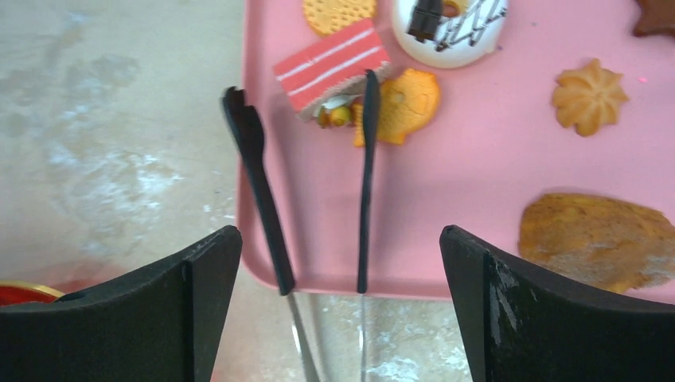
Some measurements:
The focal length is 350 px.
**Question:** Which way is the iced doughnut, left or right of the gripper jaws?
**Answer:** Right.

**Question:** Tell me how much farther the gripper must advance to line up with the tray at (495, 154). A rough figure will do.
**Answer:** 8 cm.

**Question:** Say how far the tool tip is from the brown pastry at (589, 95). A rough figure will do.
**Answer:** 18 cm.

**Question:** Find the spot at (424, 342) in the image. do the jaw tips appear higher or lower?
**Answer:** Higher.

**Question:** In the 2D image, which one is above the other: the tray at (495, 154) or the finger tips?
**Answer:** The tray at (495, 154).

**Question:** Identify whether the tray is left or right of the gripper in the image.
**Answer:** Right.

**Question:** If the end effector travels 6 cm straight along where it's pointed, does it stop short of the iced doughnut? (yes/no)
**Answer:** Yes.

